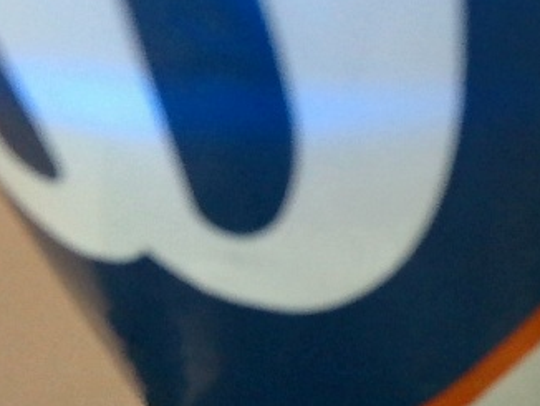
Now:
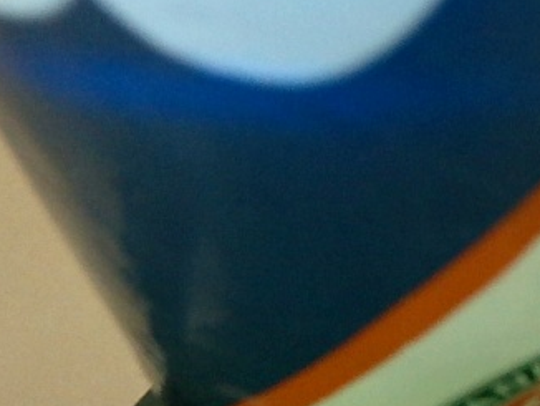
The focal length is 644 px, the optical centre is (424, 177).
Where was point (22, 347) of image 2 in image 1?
[52, 398]
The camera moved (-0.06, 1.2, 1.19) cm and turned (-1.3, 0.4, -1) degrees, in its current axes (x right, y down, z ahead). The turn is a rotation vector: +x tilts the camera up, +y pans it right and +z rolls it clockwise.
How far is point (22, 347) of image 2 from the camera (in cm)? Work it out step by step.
In image 1: (52, 398)
Lens distortion: small
Corrected for the turn = (52, 398) rotated by (1.3, -0.4, 1) degrees = (45, 376)
Shift in y = 376 - 347 = 29 px
Pixels from centre = 376 - 177 = 199 px
Depth = (focal length × move down - pixels from centre × move ahead) / shift = (644 × 1.2 - 199 × 1.19) / 29 = (772.8 - 236.81) / 29 = 535.99 / 29 = 18.5 cm
